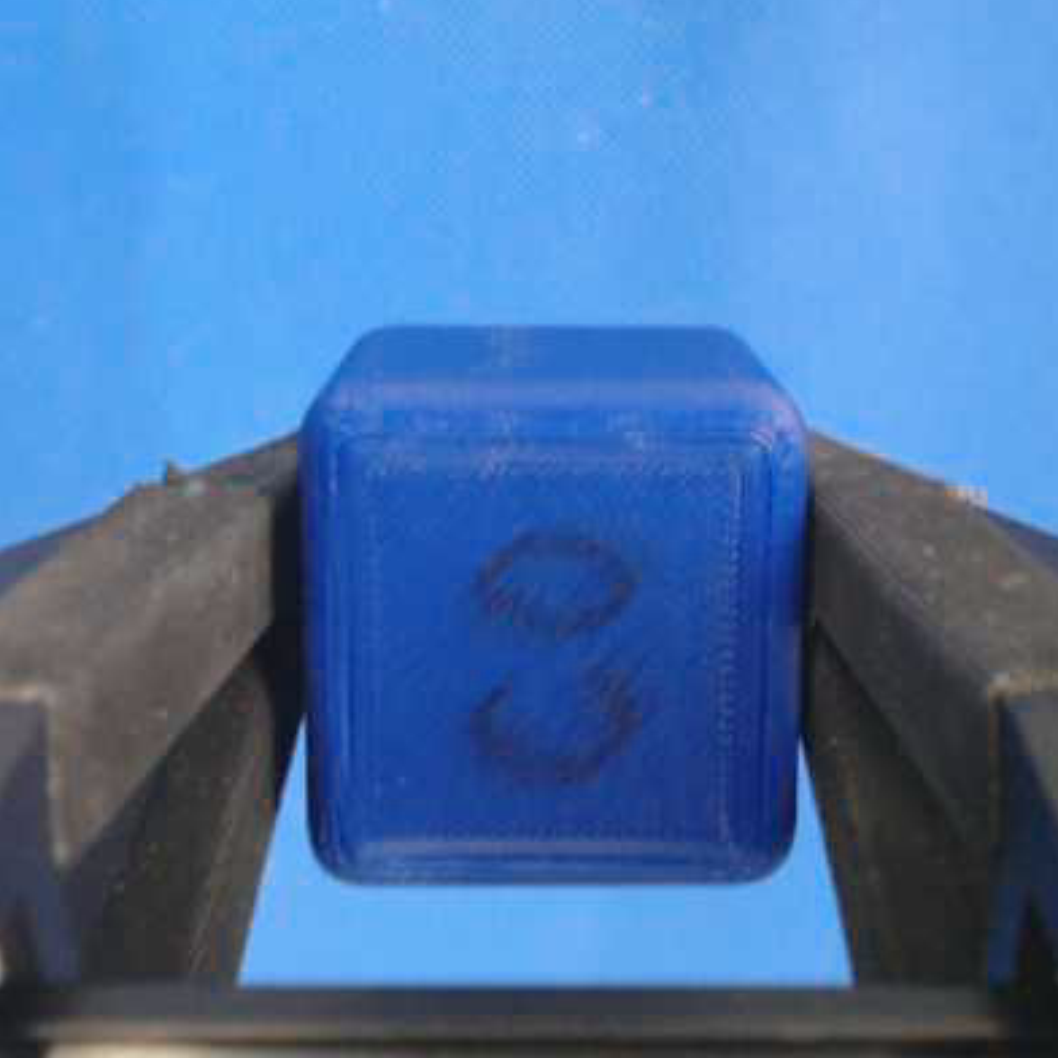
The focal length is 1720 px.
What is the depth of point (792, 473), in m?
0.128
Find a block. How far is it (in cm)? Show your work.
Location: (551, 608)
Edge pixels: (306, 605), (802, 605)
Apparent span = 802 − 306 = 496 px
Real span ≈ 3.7 cm
Distance from the camera = focal length × real span / apparent span = 1720 × 3.7 / 496 = 12.8 cm
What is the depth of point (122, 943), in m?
0.123
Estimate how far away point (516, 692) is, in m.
0.127
